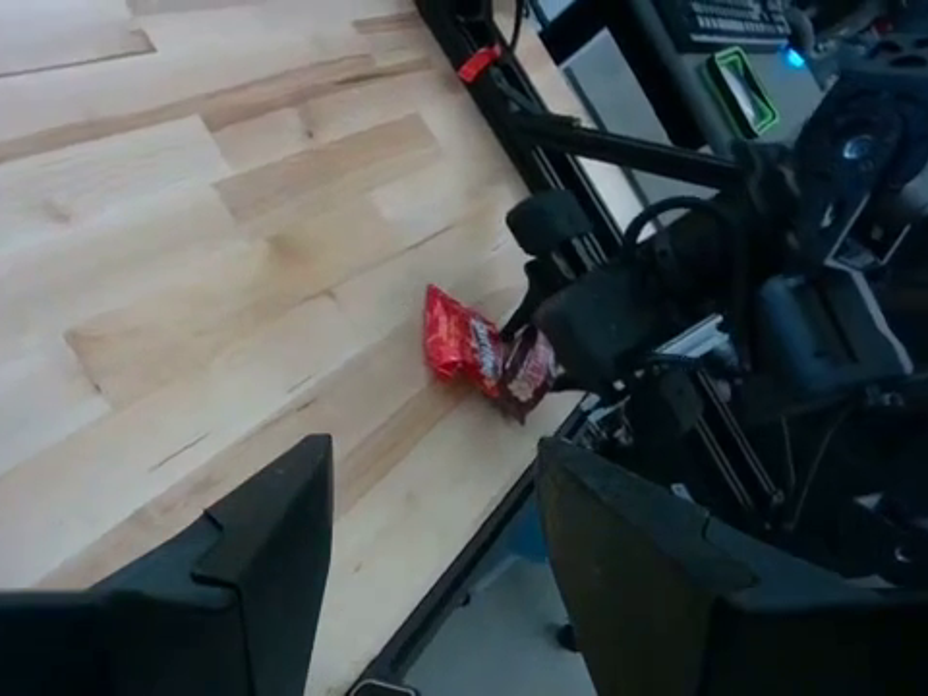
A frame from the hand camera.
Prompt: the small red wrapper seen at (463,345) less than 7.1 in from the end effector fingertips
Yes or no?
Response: no

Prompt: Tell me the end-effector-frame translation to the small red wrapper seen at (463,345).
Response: 1.8 in to the right, 3.5 in down, 12.5 in forward

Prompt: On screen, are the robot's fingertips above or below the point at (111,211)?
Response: below

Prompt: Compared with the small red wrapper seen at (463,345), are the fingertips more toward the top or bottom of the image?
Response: bottom

